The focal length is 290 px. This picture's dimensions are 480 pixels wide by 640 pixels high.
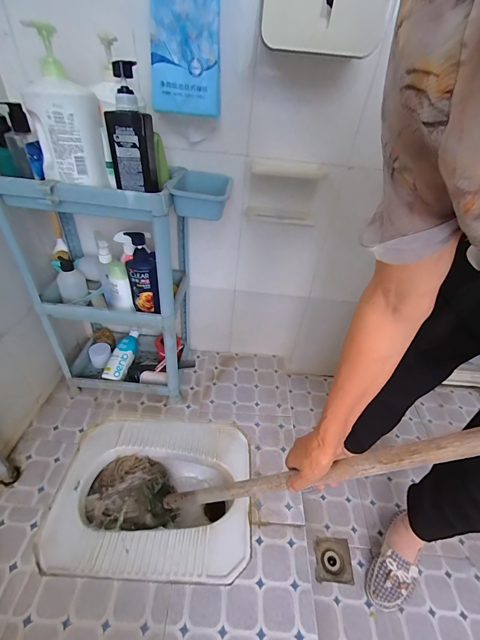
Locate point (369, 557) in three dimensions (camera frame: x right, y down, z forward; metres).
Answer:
(0.343, 0.631, 0.771)

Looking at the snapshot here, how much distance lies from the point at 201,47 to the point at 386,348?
64.1cm

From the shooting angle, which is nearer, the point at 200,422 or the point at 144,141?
the point at 144,141

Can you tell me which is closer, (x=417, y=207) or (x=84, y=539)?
(x=417, y=207)

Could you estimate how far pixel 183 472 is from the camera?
0.91 metres

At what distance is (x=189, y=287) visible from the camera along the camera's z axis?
0.94 m

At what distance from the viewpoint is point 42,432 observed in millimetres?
870

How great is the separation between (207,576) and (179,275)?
29.79 inches

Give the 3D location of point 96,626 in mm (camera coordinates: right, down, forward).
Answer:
(-282, 602, 570)

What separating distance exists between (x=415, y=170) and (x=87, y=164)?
0.57 meters

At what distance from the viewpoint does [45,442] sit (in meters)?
0.83

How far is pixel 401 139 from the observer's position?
0.685 feet

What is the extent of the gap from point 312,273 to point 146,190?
0.53 m

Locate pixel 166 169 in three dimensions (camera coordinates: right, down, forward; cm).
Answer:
(-16.2, -33.2, 63.7)

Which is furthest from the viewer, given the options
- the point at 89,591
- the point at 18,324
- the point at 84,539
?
the point at 18,324

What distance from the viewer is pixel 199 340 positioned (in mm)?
1066

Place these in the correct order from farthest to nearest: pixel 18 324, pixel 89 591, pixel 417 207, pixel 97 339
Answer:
pixel 97 339 > pixel 18 324 > pixel 89 591 > pixel 417 207

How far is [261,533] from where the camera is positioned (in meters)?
0.70

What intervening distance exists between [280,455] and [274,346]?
423mm

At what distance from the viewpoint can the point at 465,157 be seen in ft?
0.53

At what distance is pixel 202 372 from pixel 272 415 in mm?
302

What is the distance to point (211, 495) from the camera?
630 mm

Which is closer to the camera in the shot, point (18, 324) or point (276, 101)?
point (276, 101)
